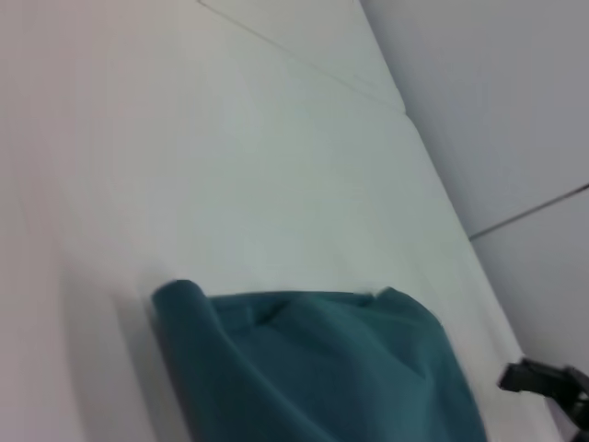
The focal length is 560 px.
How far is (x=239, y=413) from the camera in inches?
9.28

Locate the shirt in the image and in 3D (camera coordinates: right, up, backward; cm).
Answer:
(313, 369), at (1.4, -8.0, -30.9)

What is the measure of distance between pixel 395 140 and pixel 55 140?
529mm

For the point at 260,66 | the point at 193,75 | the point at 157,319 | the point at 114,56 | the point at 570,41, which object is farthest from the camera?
the point at 570,41

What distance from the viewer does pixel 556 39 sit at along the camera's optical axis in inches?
30.19

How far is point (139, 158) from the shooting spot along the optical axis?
31.1cm

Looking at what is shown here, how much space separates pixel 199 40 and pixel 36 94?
18.1cm

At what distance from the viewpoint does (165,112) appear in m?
0.351

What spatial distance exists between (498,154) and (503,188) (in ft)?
0.162

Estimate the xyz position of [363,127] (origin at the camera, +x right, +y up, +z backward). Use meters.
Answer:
(0.087, 0.113, -0.649)

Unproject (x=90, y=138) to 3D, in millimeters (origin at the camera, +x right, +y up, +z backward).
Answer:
(-101, 44, -289)

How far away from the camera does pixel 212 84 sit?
1.359ft

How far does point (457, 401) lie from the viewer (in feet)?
1.375

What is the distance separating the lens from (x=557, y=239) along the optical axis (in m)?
0.760

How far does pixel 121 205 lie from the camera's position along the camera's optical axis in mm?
284

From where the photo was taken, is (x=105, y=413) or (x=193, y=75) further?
(x=193, y=75)

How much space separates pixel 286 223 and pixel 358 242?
0.107m

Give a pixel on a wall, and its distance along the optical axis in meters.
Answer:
(498, 100), 0.805 meters

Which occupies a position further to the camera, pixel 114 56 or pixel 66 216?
pixel 114 56
